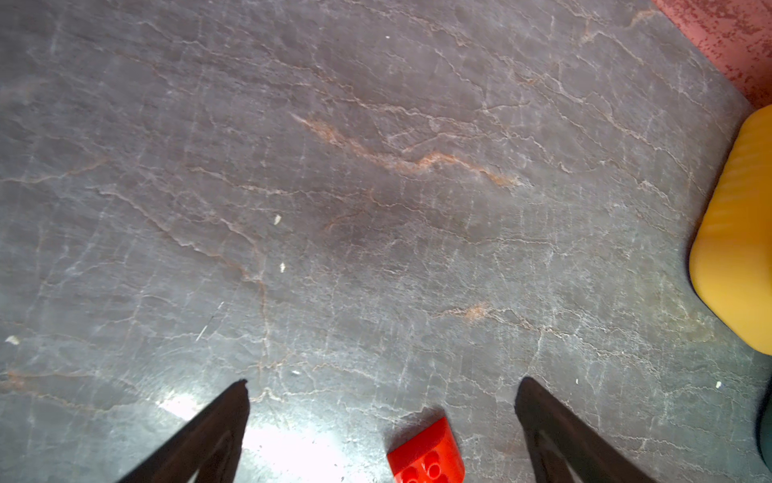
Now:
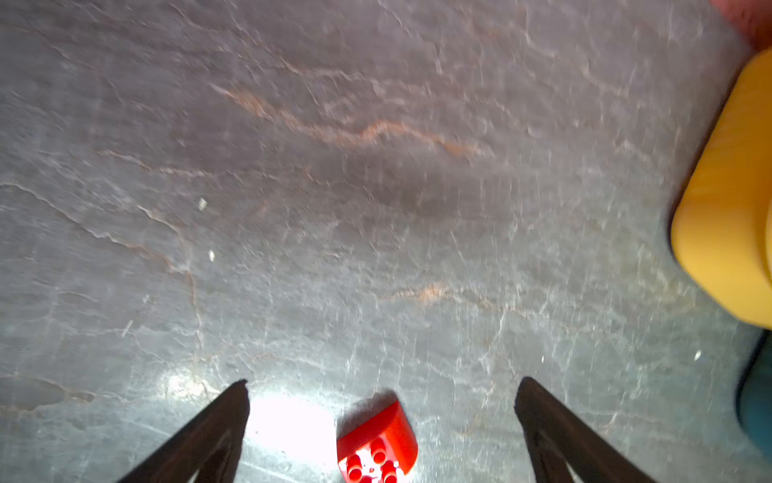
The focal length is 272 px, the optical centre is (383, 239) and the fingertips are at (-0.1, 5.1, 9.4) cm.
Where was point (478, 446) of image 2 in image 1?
[518, 466]
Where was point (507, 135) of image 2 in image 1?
[543, 169]
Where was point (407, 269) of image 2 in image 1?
[455, 288]
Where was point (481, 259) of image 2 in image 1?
[521, 281]
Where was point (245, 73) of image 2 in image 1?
[321, 105]
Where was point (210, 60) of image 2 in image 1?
[292, 92]
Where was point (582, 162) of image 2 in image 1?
[608, 197]
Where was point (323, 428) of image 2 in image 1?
[376, 440]
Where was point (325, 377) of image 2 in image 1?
[379, 389]
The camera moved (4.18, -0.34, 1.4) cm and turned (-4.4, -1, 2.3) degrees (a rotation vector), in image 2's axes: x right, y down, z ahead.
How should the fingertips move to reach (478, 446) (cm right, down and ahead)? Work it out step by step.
In image 1: (518, 466)
Lens distortion: small
Corrected for the turn = (518, 466) rotated by (4.4, 1, -2.3) degrees = (524, 429)
Shift in x = 524 - 478 = 46 px
Pixels from centre = 524 - 383 = 141 px
Depth = (focal length × move right - pixels from centre × move ahead) / shift = (272 × 4.18 - 141 × 1.4) / 46 = (1136.96 - 197.4) / 46 = 939.56 / 46 = 20.4 cm
Right of the camera ≈ 7.2 cm
Down from the camera ≈ 14.5 cm
Offset = (right, down, depth) - fingertips = (7.2, 14.5, 20.4) - (-0.1, 5.1, 9.4) = (7.3, 9.4, 11.0) cm
Would the fingertips close on that exact spot? no
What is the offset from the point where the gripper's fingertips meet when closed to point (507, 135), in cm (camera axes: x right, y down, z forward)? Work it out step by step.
In image 1: (543, 169)
Lens distortion: small
Corrected for the turn = (543, 169) rotated by (4.4, 1, -2.3) degrees = (550, 139)
Shift in x = 550 - 507 = 43 px
Pixels from centre = 550 - 383 = 167 px
Depth = (focal length × move right - pixels from centre × move ahead) / shift = (272 × 4.18 - 167 × 1.4) / 43 = (1136.96 - 233.8) / 43 = 903.16 / 43 = 21.0 cm
Right of the camera ≈ 9.6 cm
Down from the camera ≈ -7.6 cm
Offset = (right, down, depth) - fingertips = (9.6, -7.6, 21.0) - (-0.1, 5.1, 9.4) = (9.7, -12.7, 11.6) cm
Would the fingertips close on that exact spot? no
